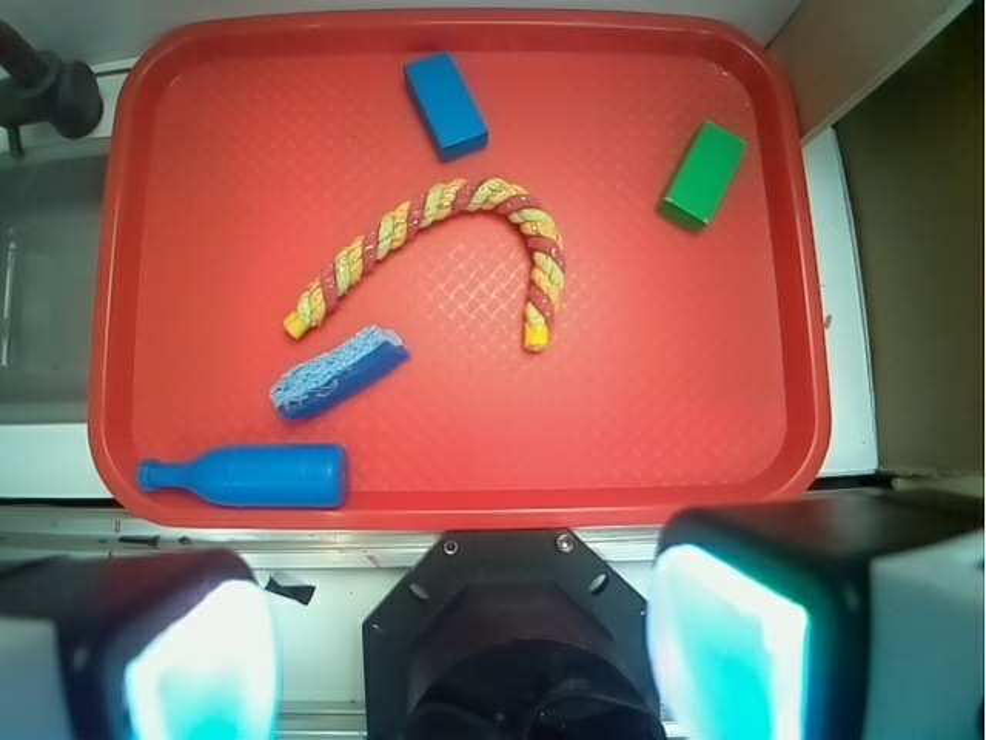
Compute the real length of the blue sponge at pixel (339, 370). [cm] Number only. 7.1
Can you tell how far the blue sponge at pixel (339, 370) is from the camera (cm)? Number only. 25.7
